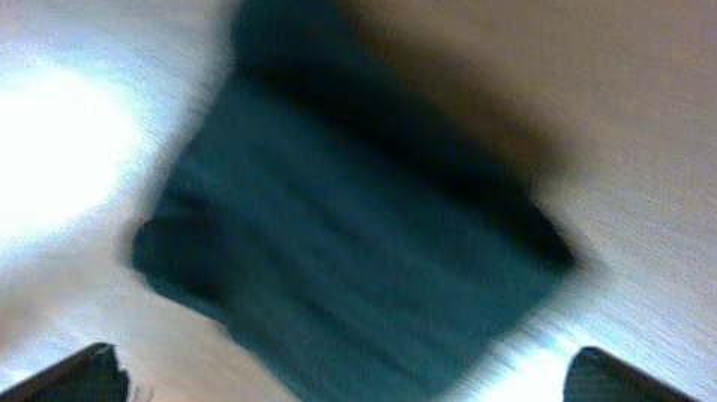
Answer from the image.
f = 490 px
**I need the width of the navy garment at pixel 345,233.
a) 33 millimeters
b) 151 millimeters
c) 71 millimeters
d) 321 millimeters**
b)

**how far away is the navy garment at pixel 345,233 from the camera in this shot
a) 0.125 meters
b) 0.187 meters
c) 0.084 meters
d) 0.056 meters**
b)

